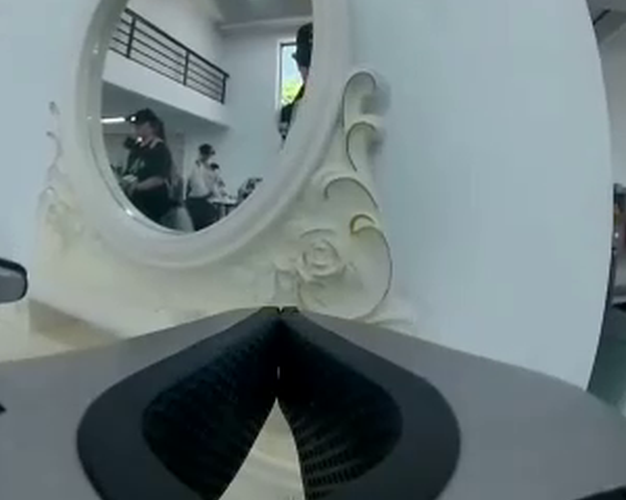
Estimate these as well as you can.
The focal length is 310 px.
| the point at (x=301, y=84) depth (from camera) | 15.3 in |
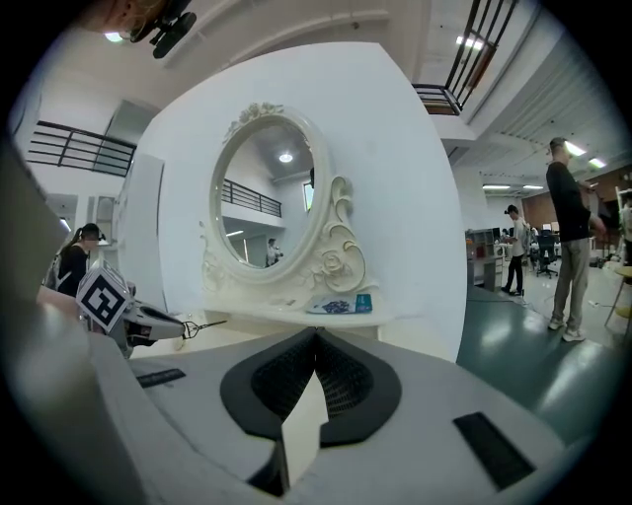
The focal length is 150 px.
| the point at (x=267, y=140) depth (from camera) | 19.3 in |
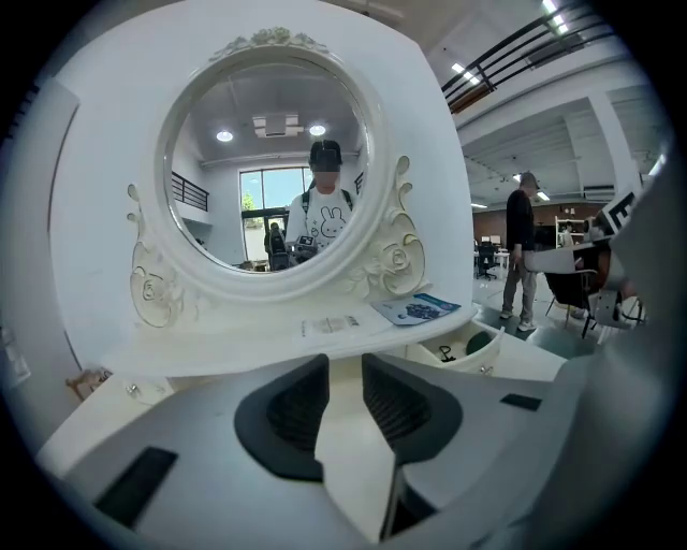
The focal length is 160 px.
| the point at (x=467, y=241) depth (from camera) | 18.5 in |
